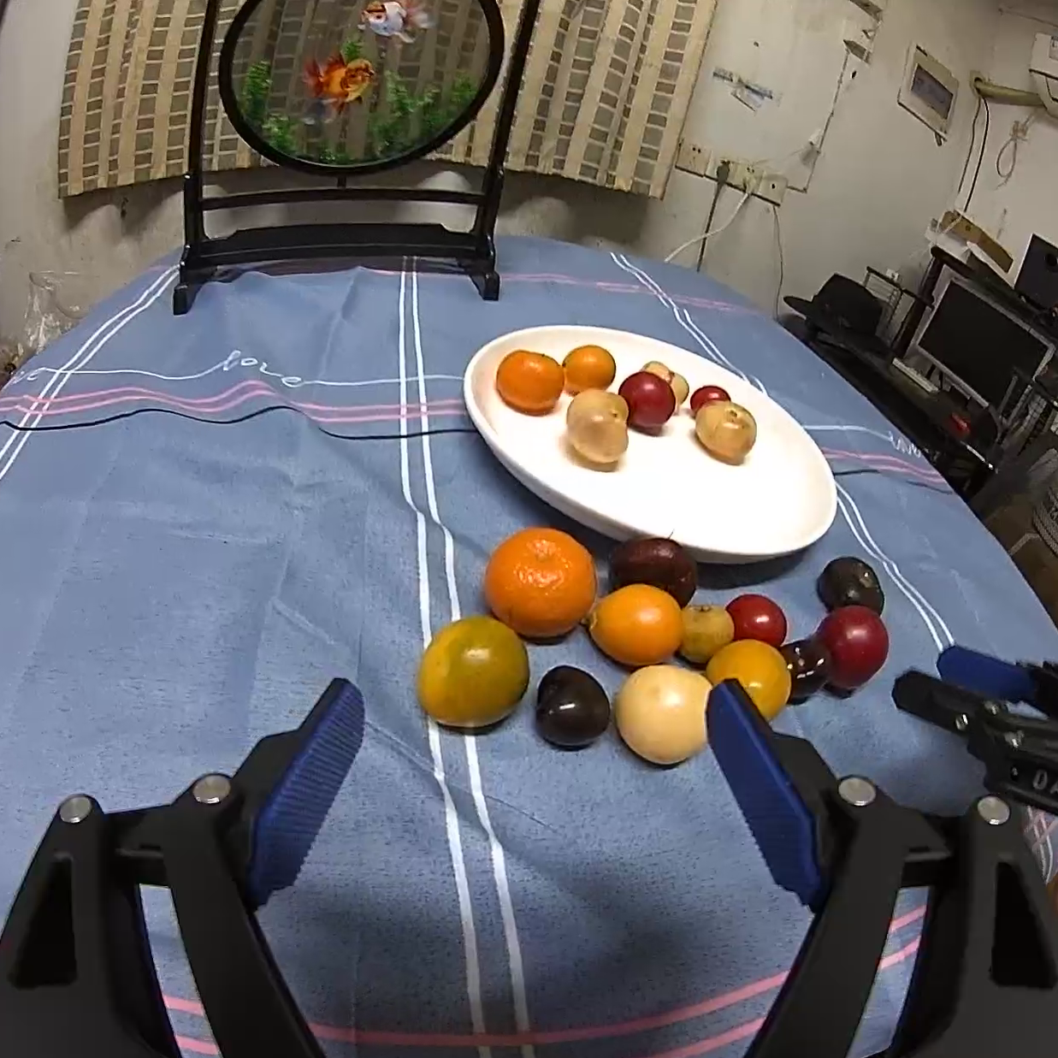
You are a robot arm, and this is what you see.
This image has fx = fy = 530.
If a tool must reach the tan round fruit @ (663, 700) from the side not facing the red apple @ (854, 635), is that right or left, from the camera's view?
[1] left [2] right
1
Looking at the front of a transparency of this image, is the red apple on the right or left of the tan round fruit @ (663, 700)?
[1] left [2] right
2
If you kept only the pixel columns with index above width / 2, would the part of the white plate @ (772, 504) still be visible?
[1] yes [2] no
1
